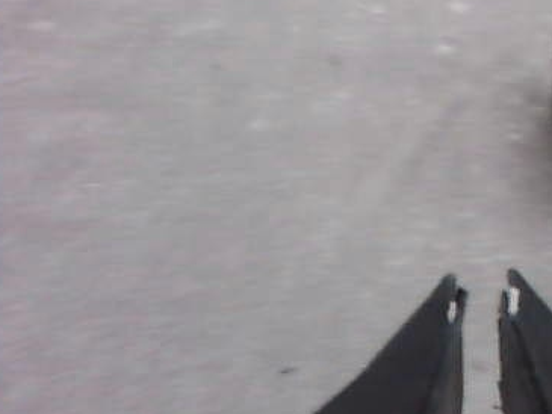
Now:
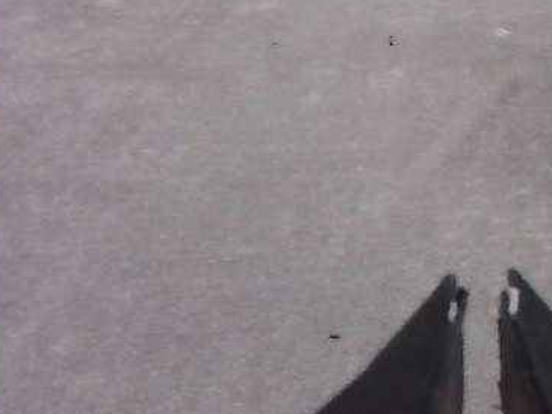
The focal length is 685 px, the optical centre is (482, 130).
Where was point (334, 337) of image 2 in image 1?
[288, 372]
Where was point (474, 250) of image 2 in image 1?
[422, 276]
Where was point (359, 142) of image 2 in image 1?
[306, 170]
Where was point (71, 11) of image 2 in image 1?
[4, 35]
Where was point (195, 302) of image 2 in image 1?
[149, 343]
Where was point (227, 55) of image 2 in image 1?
[169, 80]
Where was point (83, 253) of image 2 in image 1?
[32, 296]
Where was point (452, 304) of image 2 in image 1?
on the gripper
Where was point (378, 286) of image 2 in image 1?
[330, 317]
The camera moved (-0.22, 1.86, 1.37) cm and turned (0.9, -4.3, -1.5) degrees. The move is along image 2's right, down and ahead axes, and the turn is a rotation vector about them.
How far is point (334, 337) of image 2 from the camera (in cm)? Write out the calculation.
Match in image 1: (288, 372)
Lens distortion: small
With the camera's turn undone = (288, 372) rotated by (-0.9, 4.3, 1.5) degrees = (335, 375)
Parallax in y = 375 - 337 = 38 px
Pixels from centre = 375 - 130 = 245 px
Depth = (focal length × move down - pixels from centre × move ahead) / parallax = (685 × 1.86 - 245 × 1.37) / 38 = (1274.1 - 335.65) / 38 = 938.45 / 38 = 24.7 cm
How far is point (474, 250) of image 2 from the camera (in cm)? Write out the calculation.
Match in image 1: (422, 276)
Lens distortion: small
With the camera's turn undone = (422, 276) rotated by (-0.9, 4.3, 1.5) degrees = (470, 286)
Parallax in y = 286 - 250 = 36 px
Pixels from centre = 286 - 130 = 156 px
Depth = (focal length × move down - pixels from centre × move ahead) / parallax = (685 × 1.86 - 156 × 1.37) / 36 = (1274.1 - 213.72) / 36 = 1060.38 / 36 = 29.5 cm
